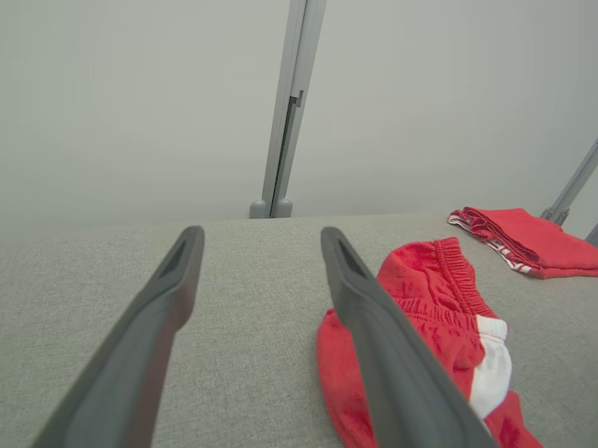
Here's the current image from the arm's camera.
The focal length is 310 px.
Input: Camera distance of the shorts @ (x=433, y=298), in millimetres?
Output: 224
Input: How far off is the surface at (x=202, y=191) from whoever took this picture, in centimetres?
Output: 68
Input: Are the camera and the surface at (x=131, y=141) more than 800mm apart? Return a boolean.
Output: False
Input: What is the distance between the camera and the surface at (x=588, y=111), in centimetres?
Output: 95
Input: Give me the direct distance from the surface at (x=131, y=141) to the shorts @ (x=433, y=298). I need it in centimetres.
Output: 58
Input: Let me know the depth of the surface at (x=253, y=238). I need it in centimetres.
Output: 40
